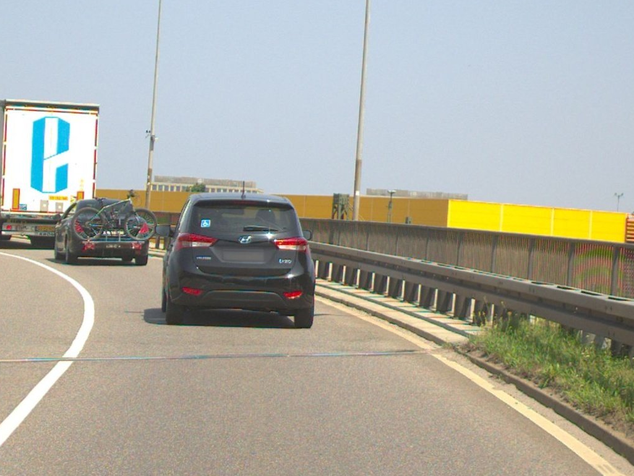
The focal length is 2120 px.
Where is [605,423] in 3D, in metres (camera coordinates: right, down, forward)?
(1.93, 1.23, 14.24)

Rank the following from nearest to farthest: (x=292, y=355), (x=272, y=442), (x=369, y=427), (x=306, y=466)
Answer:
(x=306, y=466)
(x=272, y=442)
(x=369, y=427)
(x=292, y=355)

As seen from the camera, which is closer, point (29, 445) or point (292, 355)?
point (29, 445)

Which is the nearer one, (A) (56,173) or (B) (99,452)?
(B) (99,452)

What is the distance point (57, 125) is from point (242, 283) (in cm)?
3235

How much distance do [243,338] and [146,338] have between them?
1.11 meters

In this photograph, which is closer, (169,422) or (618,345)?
(169,422)

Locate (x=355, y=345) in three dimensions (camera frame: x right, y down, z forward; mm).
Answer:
(419, 1142, 22800)

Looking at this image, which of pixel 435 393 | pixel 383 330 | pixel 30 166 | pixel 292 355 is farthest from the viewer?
pixel 30 166

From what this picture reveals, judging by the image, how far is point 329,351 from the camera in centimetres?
2173

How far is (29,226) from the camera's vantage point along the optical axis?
2184 inches

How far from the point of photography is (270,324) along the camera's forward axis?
25772mm

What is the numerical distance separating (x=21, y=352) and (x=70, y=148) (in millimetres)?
35781

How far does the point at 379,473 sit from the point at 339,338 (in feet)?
39.0

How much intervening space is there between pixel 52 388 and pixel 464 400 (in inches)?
129

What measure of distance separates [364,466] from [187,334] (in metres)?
11.3

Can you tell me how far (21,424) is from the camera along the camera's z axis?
14386 mm

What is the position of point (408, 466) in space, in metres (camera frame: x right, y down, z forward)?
(0.54, 1.33, 12.50)

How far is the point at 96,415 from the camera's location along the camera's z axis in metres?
15.0

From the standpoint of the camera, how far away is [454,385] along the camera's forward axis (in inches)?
716

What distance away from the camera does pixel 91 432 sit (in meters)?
14.0

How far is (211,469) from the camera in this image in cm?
1214

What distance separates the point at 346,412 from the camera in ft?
51.1
